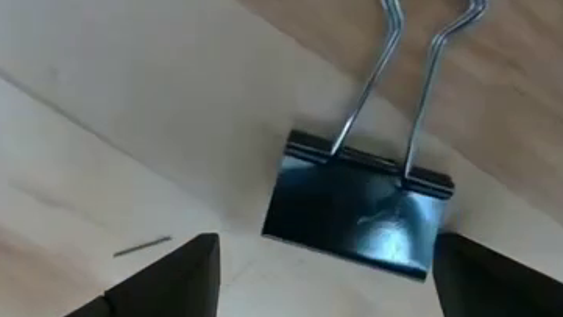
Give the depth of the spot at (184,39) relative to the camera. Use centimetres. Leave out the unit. 9.0
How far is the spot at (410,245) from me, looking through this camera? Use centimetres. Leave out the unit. 9.8
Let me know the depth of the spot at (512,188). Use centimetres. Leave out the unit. 9.3
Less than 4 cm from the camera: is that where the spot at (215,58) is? No
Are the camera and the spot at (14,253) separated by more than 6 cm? Yes
